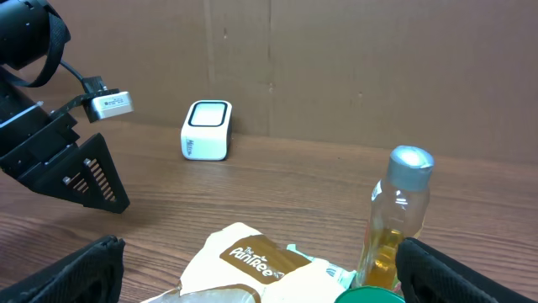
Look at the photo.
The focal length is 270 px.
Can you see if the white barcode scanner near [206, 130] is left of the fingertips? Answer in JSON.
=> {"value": true}
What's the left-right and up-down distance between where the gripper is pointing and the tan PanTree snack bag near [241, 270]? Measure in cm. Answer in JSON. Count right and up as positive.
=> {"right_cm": -2.2, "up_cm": -12.6}
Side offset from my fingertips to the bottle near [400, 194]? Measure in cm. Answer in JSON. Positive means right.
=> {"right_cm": 10.3}
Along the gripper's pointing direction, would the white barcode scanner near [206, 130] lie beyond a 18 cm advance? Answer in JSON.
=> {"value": true}
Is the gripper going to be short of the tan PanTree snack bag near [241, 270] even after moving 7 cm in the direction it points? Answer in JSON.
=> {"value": true}
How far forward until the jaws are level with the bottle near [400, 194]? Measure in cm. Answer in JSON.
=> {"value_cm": 10.5}
